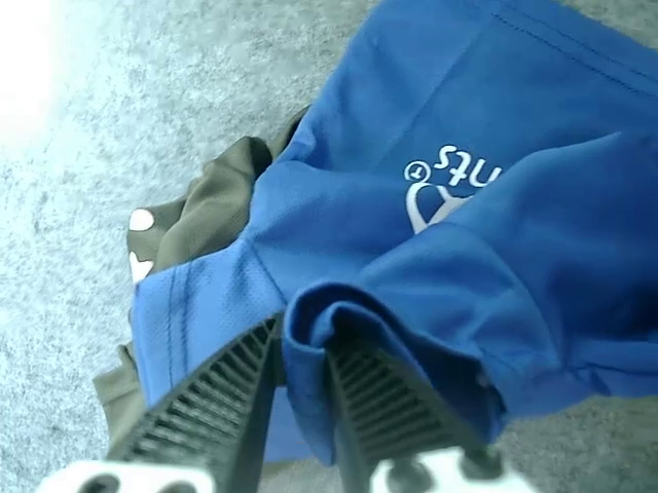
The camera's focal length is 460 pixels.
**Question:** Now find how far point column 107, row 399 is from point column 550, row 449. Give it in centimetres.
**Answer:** 24.7

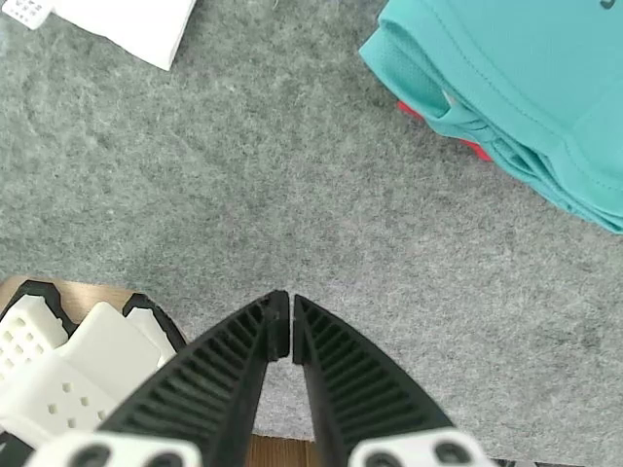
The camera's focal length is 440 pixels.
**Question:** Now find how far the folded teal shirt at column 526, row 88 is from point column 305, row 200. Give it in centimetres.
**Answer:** 10.9

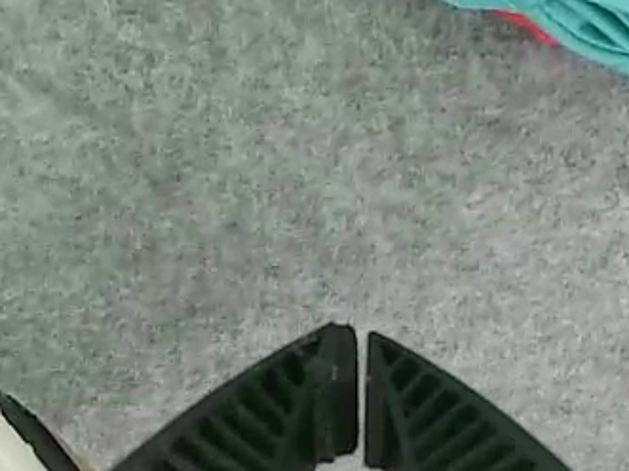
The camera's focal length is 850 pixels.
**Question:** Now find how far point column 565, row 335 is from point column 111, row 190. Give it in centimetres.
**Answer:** 14.6

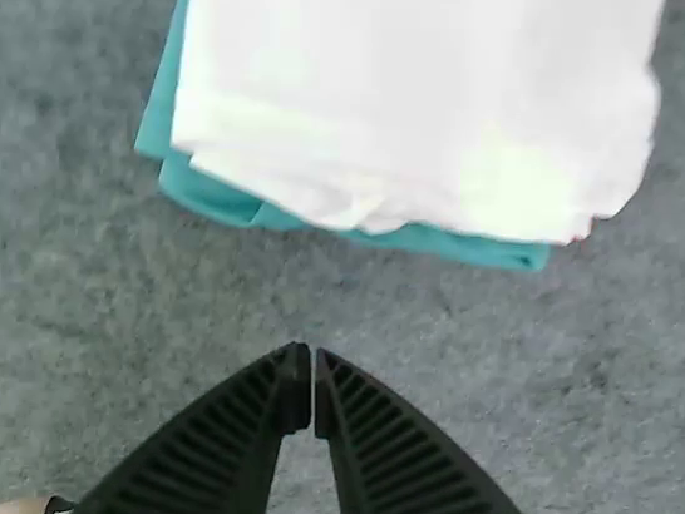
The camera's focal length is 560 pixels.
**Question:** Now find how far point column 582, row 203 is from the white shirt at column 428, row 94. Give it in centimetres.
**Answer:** 5.8

